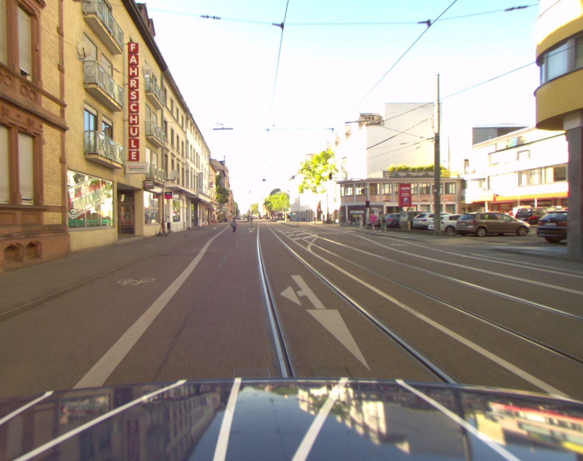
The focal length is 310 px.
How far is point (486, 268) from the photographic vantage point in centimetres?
1105

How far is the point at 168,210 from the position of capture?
26067mm

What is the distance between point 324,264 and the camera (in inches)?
434

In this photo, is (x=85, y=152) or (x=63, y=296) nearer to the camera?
(x=63, y=296)

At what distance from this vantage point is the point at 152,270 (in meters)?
9.74

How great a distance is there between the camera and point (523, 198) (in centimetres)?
3896

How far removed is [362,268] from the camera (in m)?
10.6

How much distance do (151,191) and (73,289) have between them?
14.9 metres

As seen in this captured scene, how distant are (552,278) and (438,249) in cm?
740

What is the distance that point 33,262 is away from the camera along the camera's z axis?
324 inches

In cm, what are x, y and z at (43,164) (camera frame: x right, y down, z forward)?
(-786, -206, 867)

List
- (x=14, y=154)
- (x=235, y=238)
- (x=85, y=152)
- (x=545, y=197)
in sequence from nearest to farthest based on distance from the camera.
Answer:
(x=14, y=154) < (x=85, y=152) < (x=235, y=238) < (x=545, y=197)

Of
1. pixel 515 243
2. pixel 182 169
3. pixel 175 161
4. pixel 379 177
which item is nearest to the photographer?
pixel 515 243

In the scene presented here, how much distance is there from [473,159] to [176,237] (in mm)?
44110

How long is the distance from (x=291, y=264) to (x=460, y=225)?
16573 mm

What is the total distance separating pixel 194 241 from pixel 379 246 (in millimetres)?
12029

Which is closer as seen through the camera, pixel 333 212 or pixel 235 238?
pixel 235 238

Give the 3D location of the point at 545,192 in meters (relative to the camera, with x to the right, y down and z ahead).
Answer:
(26.58, -4.19, 39.11)

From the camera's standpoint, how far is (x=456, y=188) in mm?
48180

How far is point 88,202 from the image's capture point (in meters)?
11.9

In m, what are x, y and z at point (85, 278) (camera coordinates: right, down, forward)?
(-5.65, 1.32, 7.77)

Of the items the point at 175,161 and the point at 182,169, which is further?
the point at 182,169

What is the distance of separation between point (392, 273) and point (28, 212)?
35.0 feet
